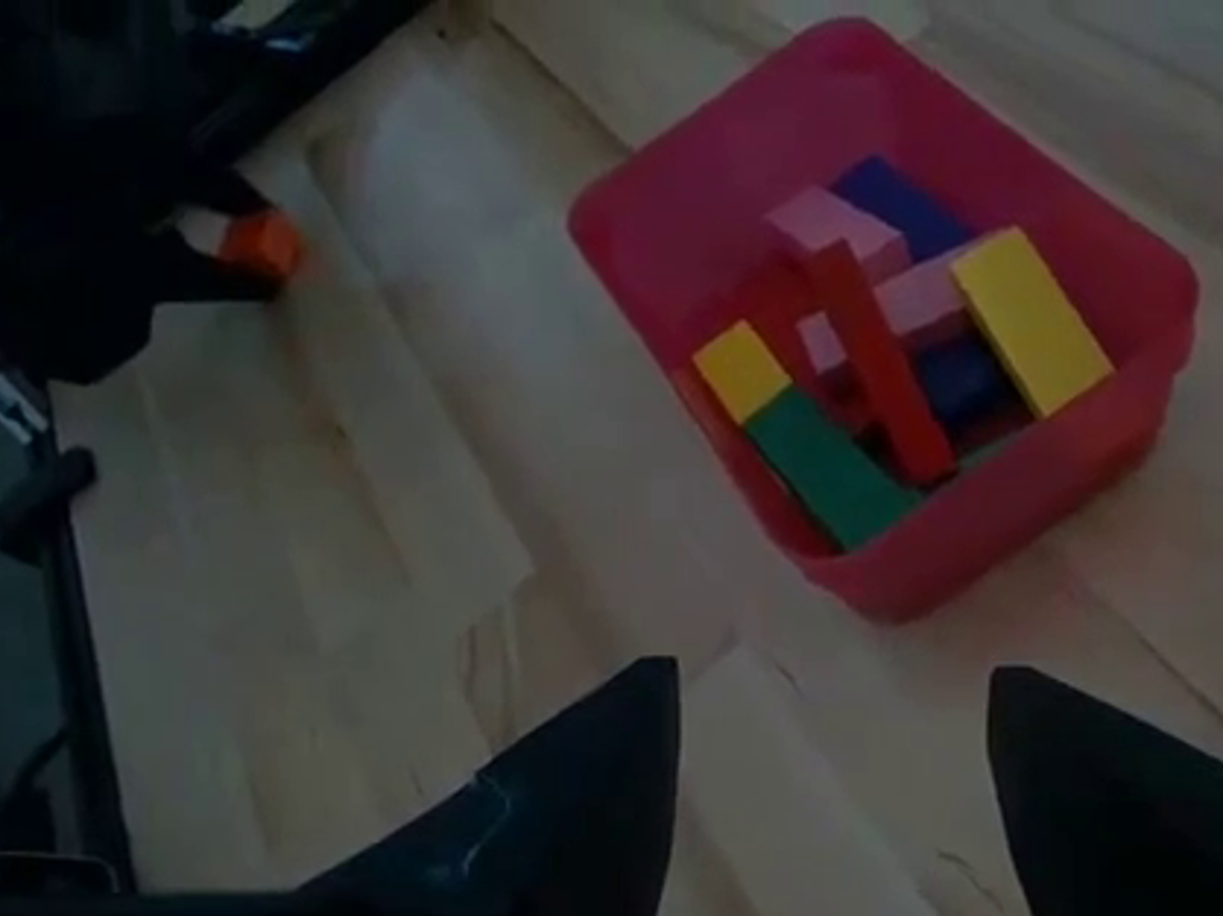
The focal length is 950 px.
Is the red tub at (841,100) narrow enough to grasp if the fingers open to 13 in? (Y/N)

Y.

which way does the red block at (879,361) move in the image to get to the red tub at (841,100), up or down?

Up.

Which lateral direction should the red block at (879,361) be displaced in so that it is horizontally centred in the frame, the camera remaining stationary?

Left.

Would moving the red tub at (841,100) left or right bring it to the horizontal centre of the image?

Left.

